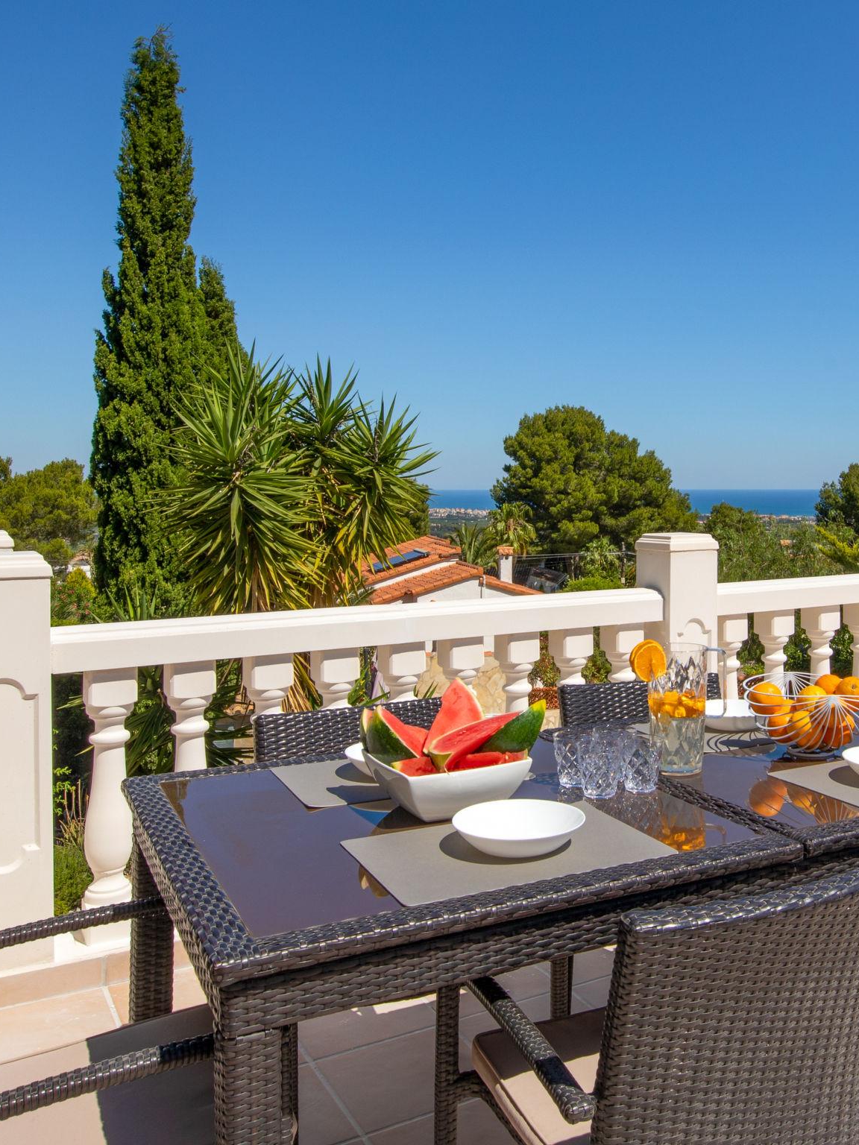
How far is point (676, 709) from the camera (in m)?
1.82
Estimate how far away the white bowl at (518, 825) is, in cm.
143.8
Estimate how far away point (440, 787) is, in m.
1.52
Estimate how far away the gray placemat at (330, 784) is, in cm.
172.9
